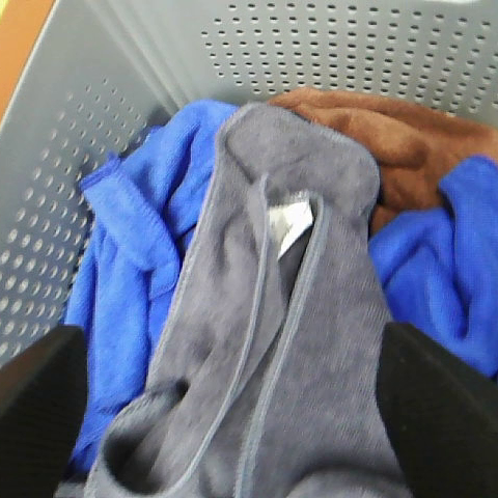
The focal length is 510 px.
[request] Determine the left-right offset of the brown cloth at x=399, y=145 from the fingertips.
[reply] From here, 10.3cm to the right.
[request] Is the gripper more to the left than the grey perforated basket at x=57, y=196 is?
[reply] No
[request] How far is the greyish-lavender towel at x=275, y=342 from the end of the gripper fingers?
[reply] It measures 10.4cm.
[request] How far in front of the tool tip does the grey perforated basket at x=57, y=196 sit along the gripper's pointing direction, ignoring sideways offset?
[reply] Close to 14.7cm.
